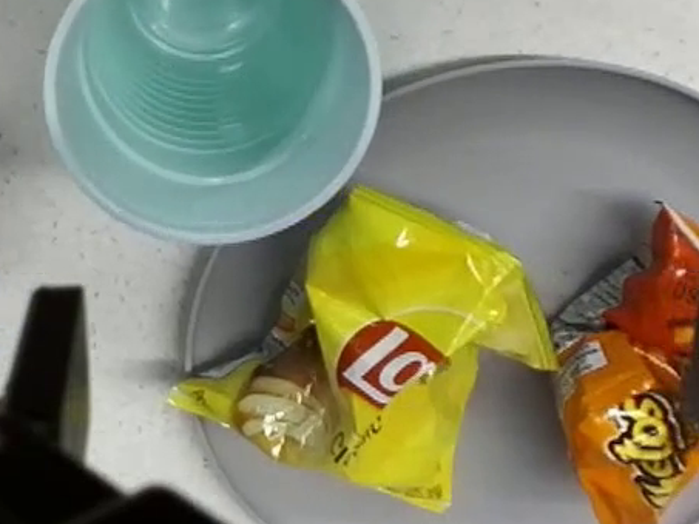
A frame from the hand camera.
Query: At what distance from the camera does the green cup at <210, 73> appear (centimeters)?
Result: roughly 41 cm
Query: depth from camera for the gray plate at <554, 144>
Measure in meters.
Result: roughly 0.46 m
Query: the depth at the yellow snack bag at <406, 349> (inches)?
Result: roughly 16 in
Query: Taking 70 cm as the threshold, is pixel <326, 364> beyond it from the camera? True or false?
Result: false
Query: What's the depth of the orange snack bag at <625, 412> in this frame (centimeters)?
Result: roughly 45 cm
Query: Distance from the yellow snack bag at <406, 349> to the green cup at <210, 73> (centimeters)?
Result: roughly 12 cm
